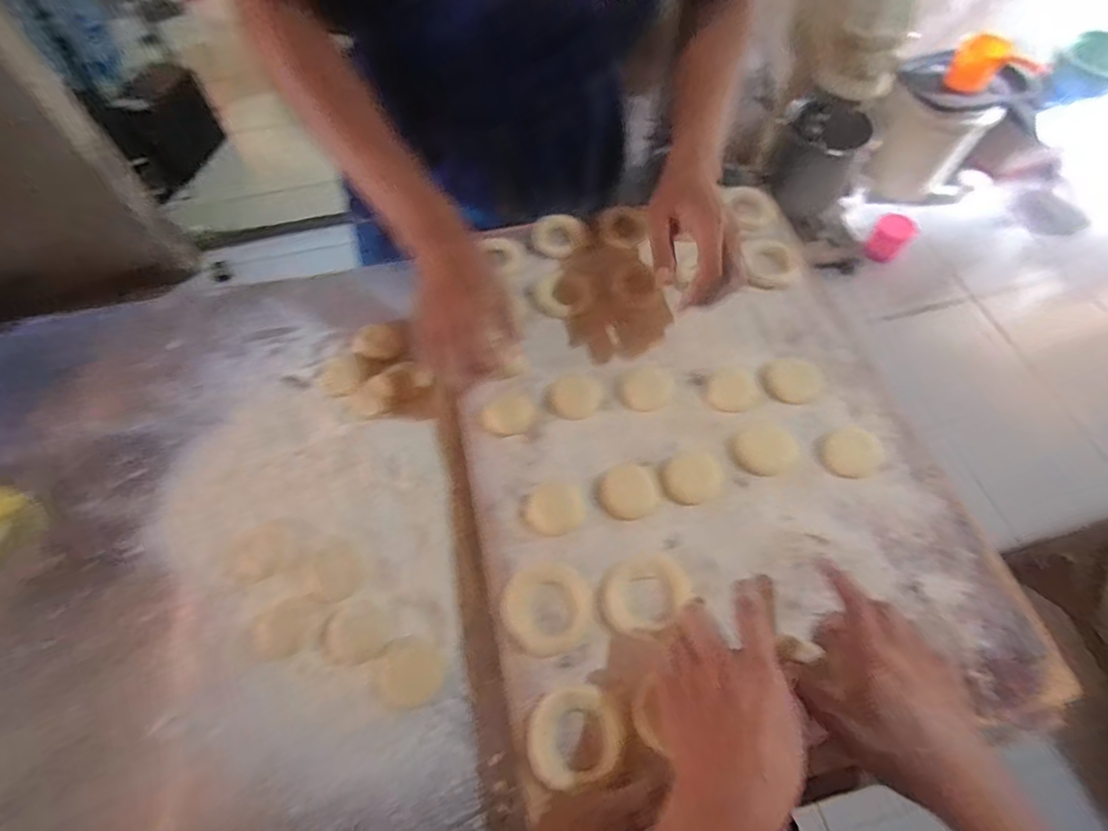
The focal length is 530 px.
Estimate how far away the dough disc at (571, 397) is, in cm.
53.1
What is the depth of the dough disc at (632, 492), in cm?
47.3
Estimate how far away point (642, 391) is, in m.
0.536
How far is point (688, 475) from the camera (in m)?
0.482
